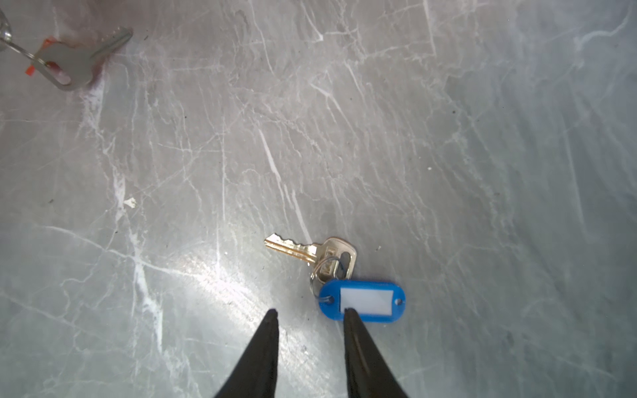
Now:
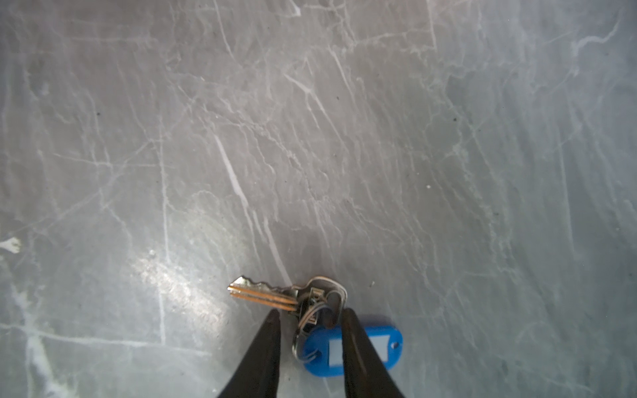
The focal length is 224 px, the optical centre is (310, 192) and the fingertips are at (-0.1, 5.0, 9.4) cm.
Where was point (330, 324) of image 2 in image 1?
[341, 277]
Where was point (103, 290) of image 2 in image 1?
[181, 236]
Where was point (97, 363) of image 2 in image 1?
[175, 287]
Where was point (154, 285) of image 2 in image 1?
[214, 235]
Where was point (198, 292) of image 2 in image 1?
[243, 243]
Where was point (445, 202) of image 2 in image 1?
[446, 181]
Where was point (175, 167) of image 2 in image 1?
[231, 152]
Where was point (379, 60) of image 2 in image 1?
[385, 68]
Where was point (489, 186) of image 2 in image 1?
[489, 169]
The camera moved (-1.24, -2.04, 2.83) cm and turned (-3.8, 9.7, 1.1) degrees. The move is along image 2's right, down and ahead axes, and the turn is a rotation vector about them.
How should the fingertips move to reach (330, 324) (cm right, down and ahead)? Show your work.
In image 1: (341, 277)
Lens distortion: small
Without the rotation = (341, 277) rotated by (3.8, -9.7, -1.1) degrees = (304, 259)
Shift in y = 259 - 324 = -65 px
Pixels from centre = 259 - 192 = 67 px
Depth = (focal length * move down - pixels from centre * move ahead) / shift = (224 * (-2.04) - 67 * 2.83) / (-65) = (-456.96 - 189.61) / (-65) = -646.57 / (-65) = 9.9 cm
Right of the camera ≈ 0.9 cm
Down from the camera ≈ 5.5 cm
Offset = (right, down, depth) - fingertips = (0.9, 5.5, 9.9) - (-0.1, 5.0, 9.4) = (1.0, 0.5, 0.5) cm
Would closing now pinch that exact spot? yes
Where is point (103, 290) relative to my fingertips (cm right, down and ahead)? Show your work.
In image 1: (181, 236)
Lens distortion: small
Without the rotation = (181, 236) rotated by (3.8, -9.7, -1.1) degrees = (127, 228)
Shift in y = 228 - 290 = -62 px
Pixels from centre = 228 - 192 = 36 px
Depth = (focal length * move down - pixels from centre * move ahead) / shift = (224 * (-2.04) - 36 * 2.83) / (-62) = (-456.96 - 101.88) / (-62) = -558.84 / (-62) = 9.0 cm
Right of the camera ≈ -8.4 cm
Down from the camera ≈ 3.7 cm
Offset = (right, down, depth) - fingertips = (-8.4, 3.7, 9.0) - (-0.1, 5.0, 9.4) = (-8.3, -1.3, -0.4) cm
Would closing now pinch that exact spot? no
